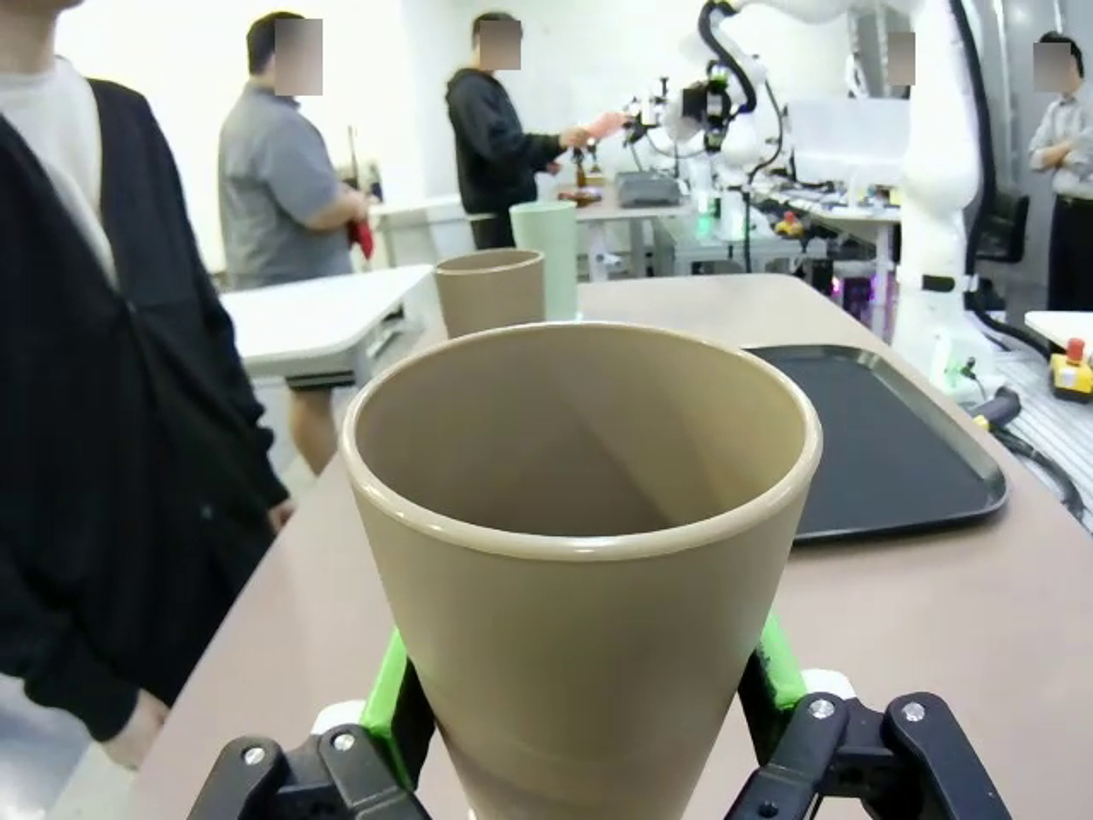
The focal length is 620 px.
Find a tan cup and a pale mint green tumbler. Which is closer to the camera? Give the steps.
Tan cup: at (487, 289), depth ~ 42.9 cm
Pale mint green tumbler: at (543, 226), depth ~ 74.5 cm
Compare the depths: 42.9 < 74.5
Answer: tan cup
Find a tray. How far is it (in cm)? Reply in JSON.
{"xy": [900, 470], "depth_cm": 41.6}
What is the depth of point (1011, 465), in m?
0.406
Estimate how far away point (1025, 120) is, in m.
2.342
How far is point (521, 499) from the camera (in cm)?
14.5
